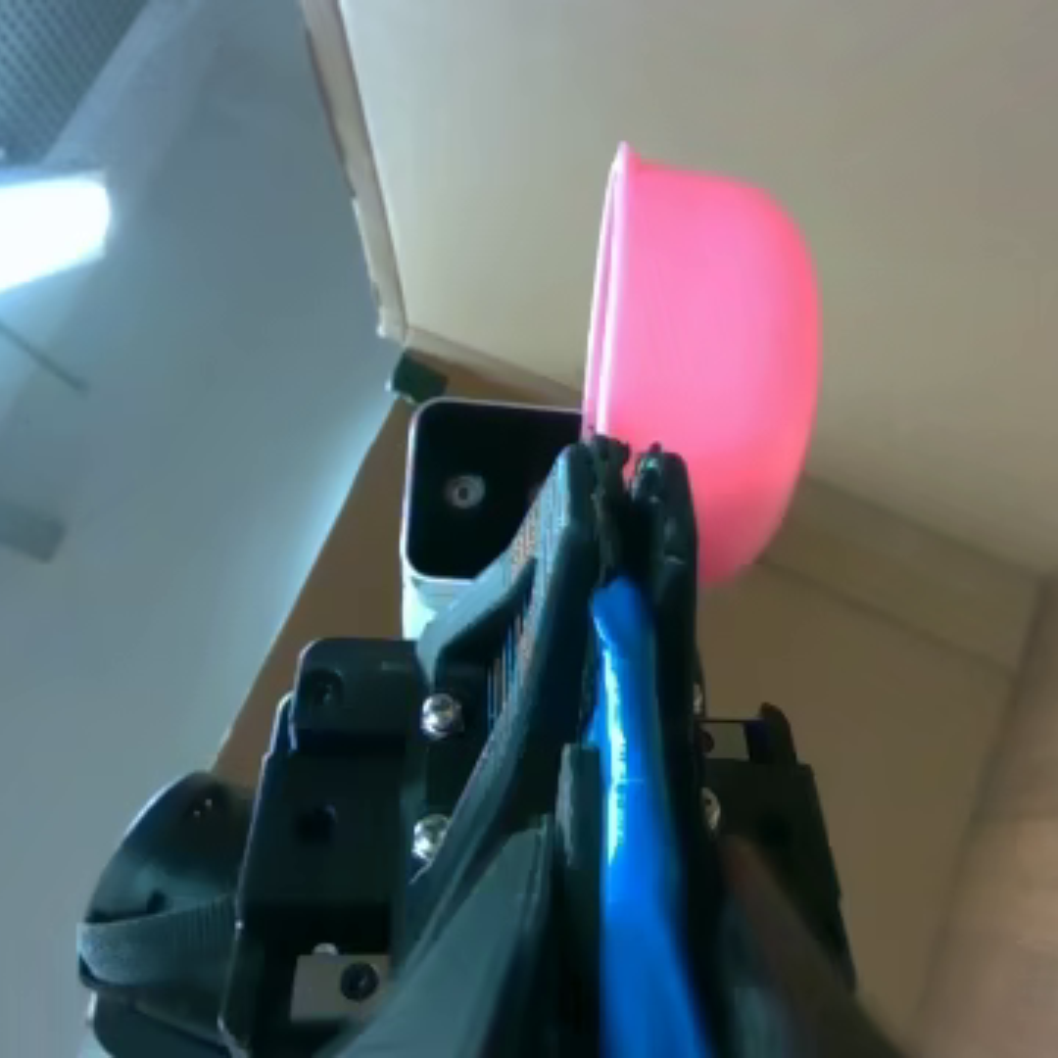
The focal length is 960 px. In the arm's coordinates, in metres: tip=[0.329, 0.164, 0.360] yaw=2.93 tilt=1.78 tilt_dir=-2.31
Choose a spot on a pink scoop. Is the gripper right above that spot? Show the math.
Pink scoop: pixel (703, 324)
Going straight down, the gripper lands: right of the picture
Offset right in the picture ≈ 0.066 m, ignoring height (the point only appears left of the landing spot because of the viewpoint)
Offset up in the picture ≈ 0.030 m
Picture right, in the arm's axes = (cos(yaw), sin(yaw)) = (cos(2.93), sin(2.93)) = (-0.978, 0.210)
Picture up, in the arm's axes = (-sin(yaw), cos(yaw)) = (-0.210, -0.978)
Move = offset right × picture right + offset up × picture up = 0.066 × (-0.978, 0.210) + 0.030 × (-0.210, -0.978) = (-0.071, -0.015) m
Target = tip + move = (0.329, 0.164) + (-0.071, -0.015) = (0.258, 0.149) m
Length of the move = √((-0.071)² + (-0.015)²) = 0.073 m
Lined up (within 0.02 m)? 0.073 ≥ 0.02, so no
